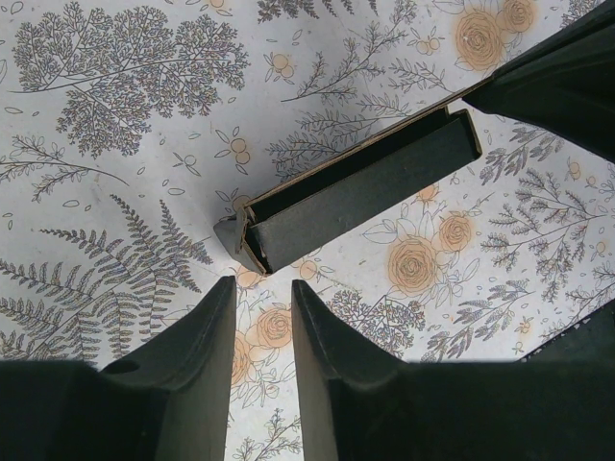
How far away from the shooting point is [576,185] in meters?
0.344

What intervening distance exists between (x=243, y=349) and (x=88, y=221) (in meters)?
0.122

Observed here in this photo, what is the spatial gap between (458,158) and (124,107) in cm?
18.7

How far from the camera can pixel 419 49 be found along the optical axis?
0.297 m

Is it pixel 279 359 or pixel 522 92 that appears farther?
pixel 279 359

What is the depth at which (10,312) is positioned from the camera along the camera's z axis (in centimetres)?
21.6

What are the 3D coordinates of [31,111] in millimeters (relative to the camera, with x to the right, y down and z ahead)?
(-155, -67, 218)

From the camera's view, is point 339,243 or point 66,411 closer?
point 66,411

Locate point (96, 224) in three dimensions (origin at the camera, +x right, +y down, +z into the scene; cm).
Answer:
(-12.3, -0.4, 23.0)

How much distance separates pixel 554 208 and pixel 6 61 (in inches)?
15.24

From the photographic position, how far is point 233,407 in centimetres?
25.8

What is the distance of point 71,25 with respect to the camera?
8.81 inches

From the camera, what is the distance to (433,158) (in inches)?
8.09

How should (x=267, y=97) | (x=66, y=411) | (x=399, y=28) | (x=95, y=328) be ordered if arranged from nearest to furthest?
1. (x=66, y=411)
2. (x=95, y=328)
3. (x=267, y=97)
4. (x=399, y=28)

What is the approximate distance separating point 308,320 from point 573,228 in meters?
0.320

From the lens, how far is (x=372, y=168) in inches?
7.63

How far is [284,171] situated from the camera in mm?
266

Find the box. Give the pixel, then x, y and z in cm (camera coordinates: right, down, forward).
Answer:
(357, 192), at (2.3, -1.7, 19.4)
